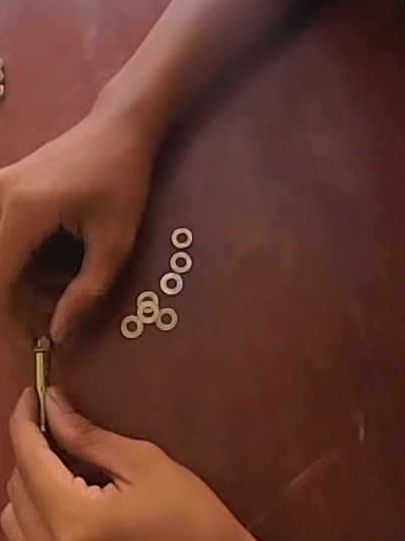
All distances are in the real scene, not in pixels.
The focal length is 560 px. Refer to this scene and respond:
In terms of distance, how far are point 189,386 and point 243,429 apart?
3.7 cm

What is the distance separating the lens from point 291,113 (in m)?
0.367

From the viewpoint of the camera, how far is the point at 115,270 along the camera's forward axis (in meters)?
0.298

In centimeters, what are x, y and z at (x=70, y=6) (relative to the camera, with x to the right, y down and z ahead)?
(-9.5, -19.0, 39.0)

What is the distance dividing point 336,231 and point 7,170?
0.647ft

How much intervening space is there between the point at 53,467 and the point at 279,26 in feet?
0.998

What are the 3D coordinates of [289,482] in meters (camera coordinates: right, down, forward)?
(0.046, 0.112, 0.306)

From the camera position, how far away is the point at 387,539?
0.299 metres

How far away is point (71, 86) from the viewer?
0.373 m

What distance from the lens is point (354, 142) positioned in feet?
1.209

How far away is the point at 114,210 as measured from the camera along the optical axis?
29.9cm

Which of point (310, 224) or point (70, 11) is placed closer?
point (310, 224)

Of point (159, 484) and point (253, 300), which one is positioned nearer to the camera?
point (159, 484)

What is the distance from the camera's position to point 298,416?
0.317m

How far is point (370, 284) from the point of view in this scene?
1.116 ft

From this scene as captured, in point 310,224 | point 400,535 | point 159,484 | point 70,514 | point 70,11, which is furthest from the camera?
point 70,11

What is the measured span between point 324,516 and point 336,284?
0.412 ft

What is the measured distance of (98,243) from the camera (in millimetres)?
295

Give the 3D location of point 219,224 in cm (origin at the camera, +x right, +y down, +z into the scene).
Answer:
(1.0, -2.9, 34.5)

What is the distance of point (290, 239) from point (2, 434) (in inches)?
7.86

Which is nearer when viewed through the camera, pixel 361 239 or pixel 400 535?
pixel 400 535

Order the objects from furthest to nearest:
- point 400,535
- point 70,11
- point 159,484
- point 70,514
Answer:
point 70,11, point 400,535, point 159,484, point 70,514

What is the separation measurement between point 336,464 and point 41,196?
21.0 cm
